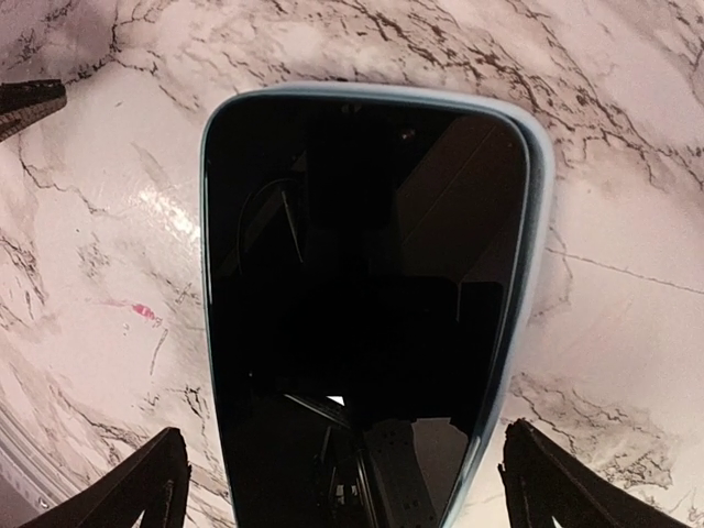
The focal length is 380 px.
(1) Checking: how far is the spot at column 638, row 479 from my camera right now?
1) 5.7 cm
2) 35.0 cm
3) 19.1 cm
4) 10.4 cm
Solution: 4)
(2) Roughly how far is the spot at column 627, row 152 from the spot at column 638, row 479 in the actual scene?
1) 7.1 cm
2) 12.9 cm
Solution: 2)
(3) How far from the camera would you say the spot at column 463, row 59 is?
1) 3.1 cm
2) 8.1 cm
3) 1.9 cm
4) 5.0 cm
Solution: 2)
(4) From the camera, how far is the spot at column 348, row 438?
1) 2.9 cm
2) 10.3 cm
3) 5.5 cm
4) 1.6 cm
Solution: 2)
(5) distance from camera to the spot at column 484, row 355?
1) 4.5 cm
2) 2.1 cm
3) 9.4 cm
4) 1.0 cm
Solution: 3)
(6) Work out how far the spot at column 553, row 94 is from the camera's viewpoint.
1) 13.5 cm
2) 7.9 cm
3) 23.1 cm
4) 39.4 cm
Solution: 2)
